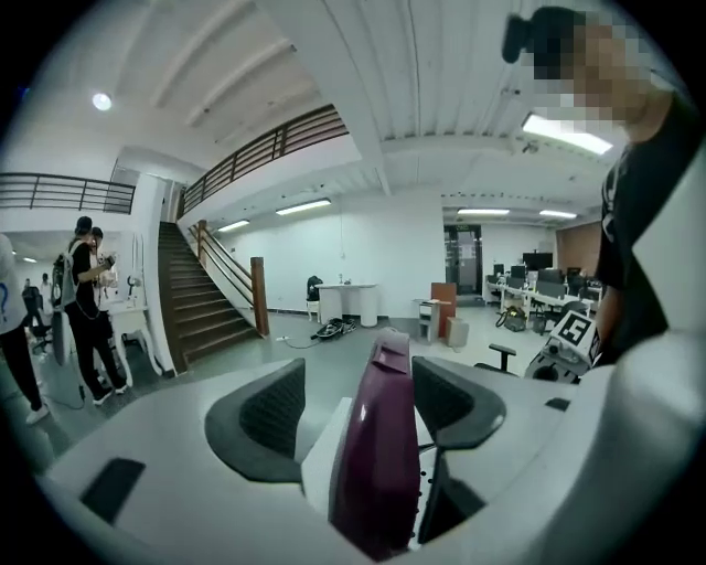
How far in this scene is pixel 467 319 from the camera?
11.130 ft

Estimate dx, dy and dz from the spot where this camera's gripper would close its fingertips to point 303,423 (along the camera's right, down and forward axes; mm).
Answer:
(-396, 983, 834)

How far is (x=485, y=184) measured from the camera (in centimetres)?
251.7

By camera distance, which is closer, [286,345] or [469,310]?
[286,345]

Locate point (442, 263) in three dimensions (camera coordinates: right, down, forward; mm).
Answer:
(1564, -304, 2853)

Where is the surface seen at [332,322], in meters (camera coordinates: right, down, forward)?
(-0.415, 0.711, 2.663)

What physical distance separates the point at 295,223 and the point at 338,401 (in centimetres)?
356.2

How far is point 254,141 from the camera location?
2.463m

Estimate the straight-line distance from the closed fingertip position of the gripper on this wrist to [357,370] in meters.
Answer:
1.739

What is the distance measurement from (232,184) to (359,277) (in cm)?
311.4

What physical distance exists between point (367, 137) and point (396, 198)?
1703 mm

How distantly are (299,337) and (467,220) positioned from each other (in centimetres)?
512.3

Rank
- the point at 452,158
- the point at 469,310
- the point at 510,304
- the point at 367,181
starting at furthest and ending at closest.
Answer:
1. the point at 469,310
2. the point at 510,304
3. the point at 367,181
4. the point at 452,158

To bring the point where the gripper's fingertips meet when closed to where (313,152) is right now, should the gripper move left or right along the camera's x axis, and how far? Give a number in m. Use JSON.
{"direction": "left", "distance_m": 0.628}

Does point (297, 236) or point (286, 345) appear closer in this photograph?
point (286, 345)

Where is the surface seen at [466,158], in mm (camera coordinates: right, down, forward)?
(1577, -1773, 1842)

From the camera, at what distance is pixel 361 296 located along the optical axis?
9.383 feet

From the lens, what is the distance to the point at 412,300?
303.7cm

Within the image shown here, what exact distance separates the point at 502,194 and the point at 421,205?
2.148 meters

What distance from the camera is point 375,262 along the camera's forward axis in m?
3.157

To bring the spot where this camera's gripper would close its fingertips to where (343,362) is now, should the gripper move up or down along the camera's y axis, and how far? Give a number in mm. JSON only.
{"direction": "down", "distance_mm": 885}

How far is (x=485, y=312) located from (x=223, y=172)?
7.287 meters

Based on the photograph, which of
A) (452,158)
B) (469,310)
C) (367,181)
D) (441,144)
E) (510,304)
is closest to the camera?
(441,144)

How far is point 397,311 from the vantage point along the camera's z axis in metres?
3.125

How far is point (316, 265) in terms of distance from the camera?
349.9cm

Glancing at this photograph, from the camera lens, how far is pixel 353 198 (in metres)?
3.177

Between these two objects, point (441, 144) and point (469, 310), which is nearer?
point (441, 144)
